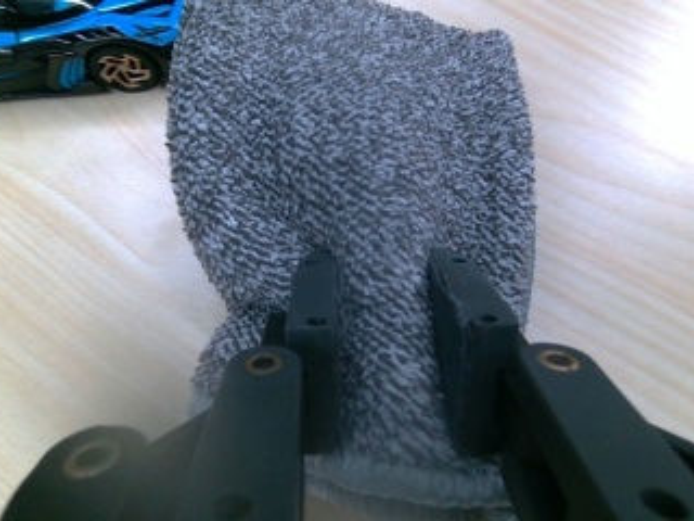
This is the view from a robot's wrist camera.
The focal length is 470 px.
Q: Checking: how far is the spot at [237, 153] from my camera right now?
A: 9.8cm
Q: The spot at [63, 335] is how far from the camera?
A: 14.0cm
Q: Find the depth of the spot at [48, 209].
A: 15.5cm
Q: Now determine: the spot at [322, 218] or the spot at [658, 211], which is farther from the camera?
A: the spot at [658, 211]
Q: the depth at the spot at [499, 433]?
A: 7.7cm
